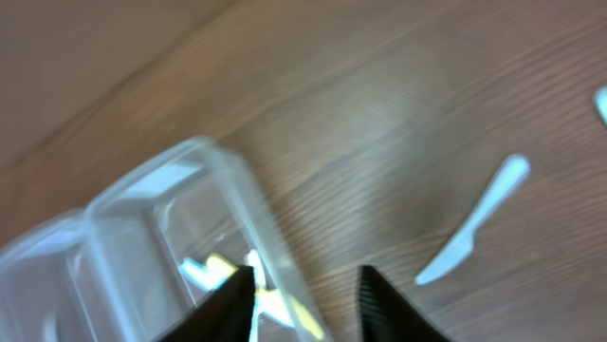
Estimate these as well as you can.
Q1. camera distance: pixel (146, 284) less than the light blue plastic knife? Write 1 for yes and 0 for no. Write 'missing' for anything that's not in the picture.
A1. 0

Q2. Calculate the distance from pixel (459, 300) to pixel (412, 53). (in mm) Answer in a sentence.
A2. The segment joining pixel (459, 300) and pixel (412, 53) has a length of 283 mm.

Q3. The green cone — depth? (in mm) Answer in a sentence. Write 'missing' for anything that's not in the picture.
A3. missing

